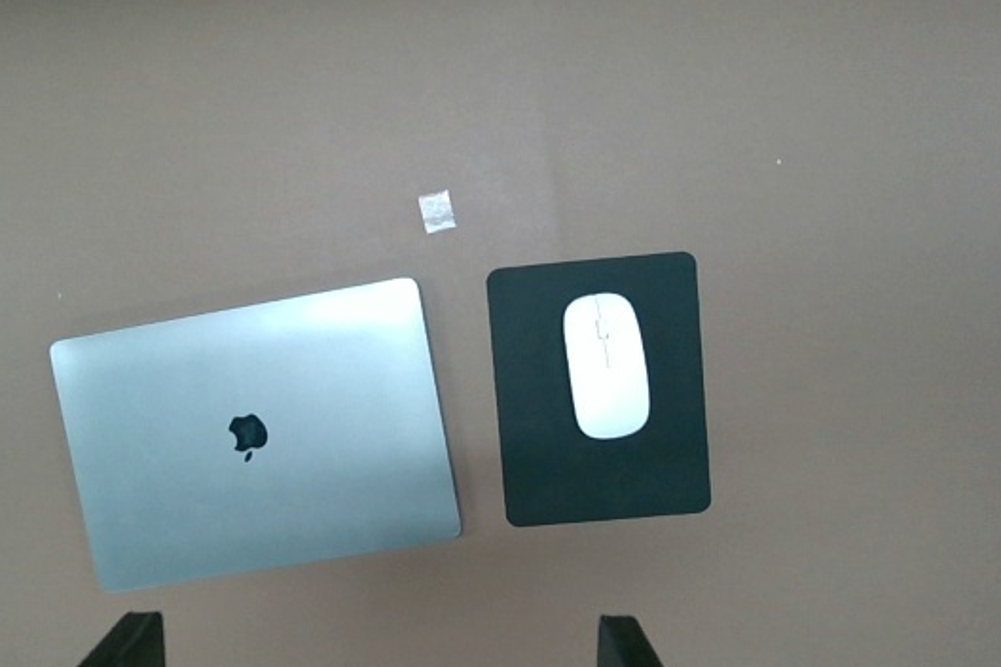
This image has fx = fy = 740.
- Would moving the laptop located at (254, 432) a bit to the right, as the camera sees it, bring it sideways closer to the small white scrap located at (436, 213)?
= yes
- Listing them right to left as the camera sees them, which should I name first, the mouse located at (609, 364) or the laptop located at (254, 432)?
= the mouse
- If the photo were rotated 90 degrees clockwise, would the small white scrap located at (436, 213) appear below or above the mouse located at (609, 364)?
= above
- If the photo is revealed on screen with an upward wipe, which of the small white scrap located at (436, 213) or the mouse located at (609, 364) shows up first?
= the mouse
